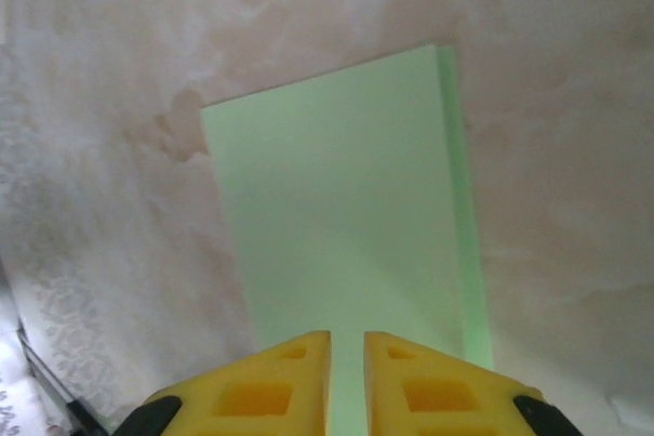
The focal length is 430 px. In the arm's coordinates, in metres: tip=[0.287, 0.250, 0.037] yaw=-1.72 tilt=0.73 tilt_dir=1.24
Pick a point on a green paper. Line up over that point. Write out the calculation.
Green paper: pixel (342, 168)
Spot straight below the gripper: (414, 301)
Offset right in the image ≈ -0.024 m
Offset up in the image ≈ 0.032 m
Image right, in the arm's axes = (cos(yaw), sin(yaw)) = (cos(-1.72), sin(-1.72)) = (-0.149, -0.989)
Image up, in the arm's axes = (-sin(yaw), cos(yaw)) = (0.989, -0.149)
Move = offset right × image right + offset up × image up = -0.024 × (-0.149, -0.989) + 0.032 × (0.989, -0.149) = (0.035, 0.019) m
New position = tip + move = (0.287, 0.250) + (0.035, 0.019) = (0.322, 0.269) m
Distance to move = √(0.035² + 0.019²) = 0.040 m
Already lined up (within 0.02 m)? 0.040 ≥ 0.02, so no
